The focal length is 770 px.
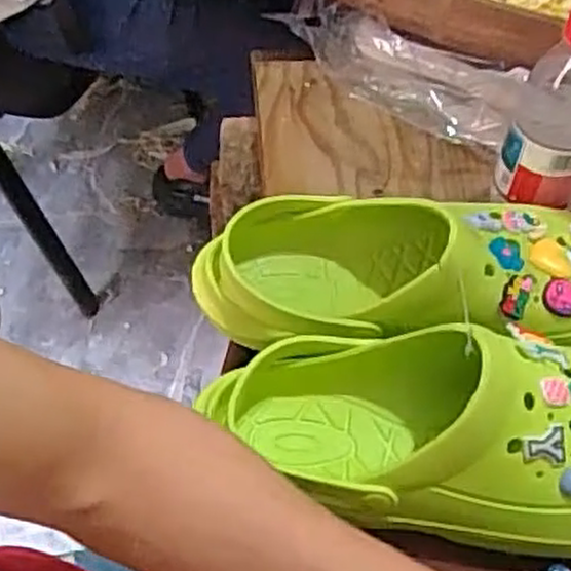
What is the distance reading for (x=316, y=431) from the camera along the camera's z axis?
1.565 ft

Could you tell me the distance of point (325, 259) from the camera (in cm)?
55.0

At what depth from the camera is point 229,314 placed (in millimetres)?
493

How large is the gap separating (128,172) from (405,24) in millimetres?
1081

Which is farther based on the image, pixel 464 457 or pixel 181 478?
pixel 464 457

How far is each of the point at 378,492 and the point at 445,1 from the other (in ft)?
1.26

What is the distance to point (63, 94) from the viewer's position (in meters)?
1.07

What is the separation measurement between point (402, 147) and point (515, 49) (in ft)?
0.40

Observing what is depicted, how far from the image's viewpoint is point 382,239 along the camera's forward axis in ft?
1.80

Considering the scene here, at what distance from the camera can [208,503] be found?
336 mm

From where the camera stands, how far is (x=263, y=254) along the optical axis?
1.796ft

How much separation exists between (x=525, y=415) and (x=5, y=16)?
882mm

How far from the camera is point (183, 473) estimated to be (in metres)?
0.34

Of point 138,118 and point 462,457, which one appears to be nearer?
point 462,457

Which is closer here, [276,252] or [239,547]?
[239,547]

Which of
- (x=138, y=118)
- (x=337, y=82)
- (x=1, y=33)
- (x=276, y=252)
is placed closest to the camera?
(x=276, y=252)

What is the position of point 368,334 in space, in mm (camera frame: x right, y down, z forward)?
(50, 29, 474)

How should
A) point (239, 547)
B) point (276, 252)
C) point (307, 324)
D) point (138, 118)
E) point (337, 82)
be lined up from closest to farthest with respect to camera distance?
point (239, 547)
point (307, 324)
point (276, 252)
point (337, 82)
point (138, 118)

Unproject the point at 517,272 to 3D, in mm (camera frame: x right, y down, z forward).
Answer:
(142, -8, 475)

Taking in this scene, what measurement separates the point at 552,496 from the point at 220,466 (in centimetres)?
18.6

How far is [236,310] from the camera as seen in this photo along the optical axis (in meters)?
0.49

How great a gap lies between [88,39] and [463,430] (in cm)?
81.7

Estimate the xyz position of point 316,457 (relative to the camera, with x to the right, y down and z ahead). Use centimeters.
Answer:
(1.9, 10.1, 46.8)
